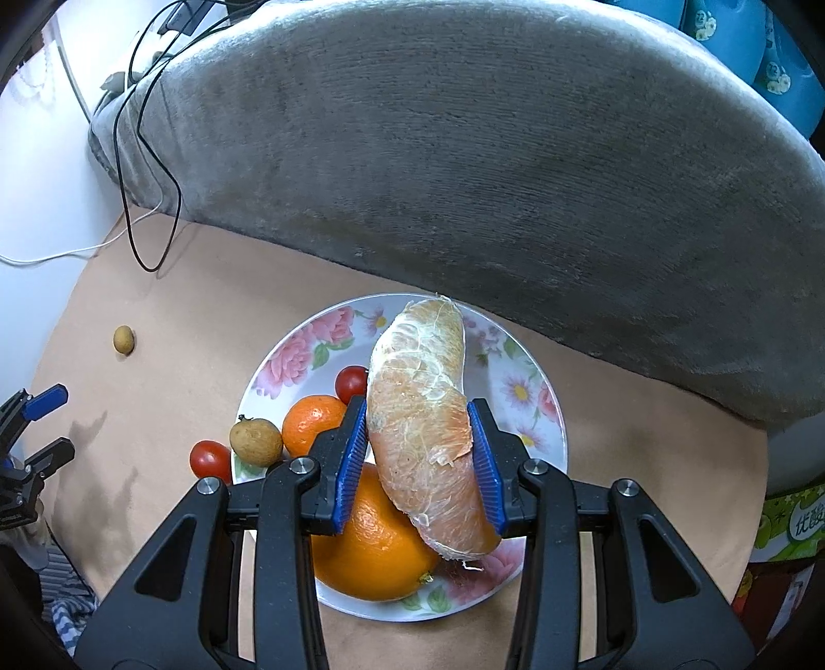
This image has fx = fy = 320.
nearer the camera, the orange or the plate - The orange.
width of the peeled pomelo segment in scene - 3.4 cm.
